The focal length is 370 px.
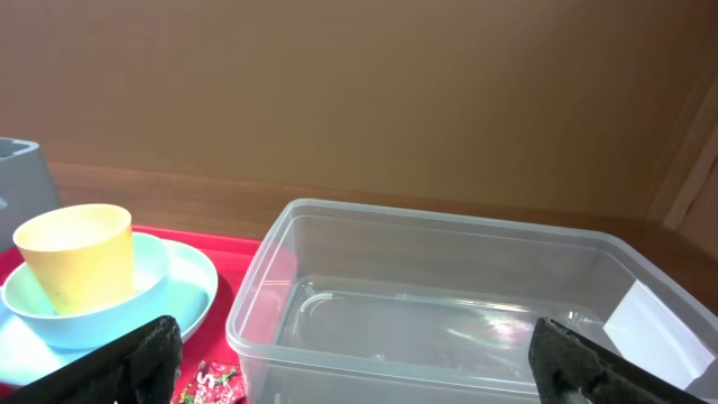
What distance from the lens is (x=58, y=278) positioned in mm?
271

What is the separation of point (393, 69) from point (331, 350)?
401mm

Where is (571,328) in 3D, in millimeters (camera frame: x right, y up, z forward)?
(208, -122, 347)

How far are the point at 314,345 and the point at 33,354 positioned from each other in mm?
219

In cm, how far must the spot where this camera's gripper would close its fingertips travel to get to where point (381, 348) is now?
24.7

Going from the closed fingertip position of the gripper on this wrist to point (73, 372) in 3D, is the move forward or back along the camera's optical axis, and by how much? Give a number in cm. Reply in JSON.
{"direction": "back", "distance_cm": 3.1}

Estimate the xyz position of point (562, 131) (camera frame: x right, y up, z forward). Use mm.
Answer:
(325, 108, 568)

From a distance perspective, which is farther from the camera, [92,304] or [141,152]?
[141,152]

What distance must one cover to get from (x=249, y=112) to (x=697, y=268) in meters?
0.68

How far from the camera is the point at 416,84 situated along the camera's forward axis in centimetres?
54.6

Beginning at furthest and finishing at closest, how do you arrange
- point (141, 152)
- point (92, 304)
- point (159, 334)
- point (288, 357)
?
1. point (141, 152)
2. point (92, 304)
3. point (288, 357)
4. point (159, 334)

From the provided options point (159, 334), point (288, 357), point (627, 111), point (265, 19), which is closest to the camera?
point (159, 334)

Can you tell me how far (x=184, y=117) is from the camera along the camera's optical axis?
0.58 m

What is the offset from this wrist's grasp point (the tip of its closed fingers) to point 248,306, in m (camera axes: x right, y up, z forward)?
(-0.064, -0.029, 0.125)

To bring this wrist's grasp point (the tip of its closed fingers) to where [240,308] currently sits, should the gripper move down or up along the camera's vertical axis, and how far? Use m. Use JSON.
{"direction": "down", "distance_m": 0.028}

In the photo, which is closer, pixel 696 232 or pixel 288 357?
pixel 288 357

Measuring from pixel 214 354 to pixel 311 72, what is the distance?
40.6 centimetres

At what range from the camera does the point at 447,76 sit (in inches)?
21.23

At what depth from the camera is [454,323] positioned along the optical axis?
354 millimetres

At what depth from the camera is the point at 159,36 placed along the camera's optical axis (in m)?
0.53

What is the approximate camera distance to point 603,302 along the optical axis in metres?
0.34

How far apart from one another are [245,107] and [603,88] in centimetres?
54.3

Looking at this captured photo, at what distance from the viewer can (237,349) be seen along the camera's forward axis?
19.1cm

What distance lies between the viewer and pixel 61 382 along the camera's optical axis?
6.0 cm

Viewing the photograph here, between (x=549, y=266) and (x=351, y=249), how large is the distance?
0.19m

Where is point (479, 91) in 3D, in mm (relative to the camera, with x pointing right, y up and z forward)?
(187, 165, 546)

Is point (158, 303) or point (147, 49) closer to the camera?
point (158, 303)
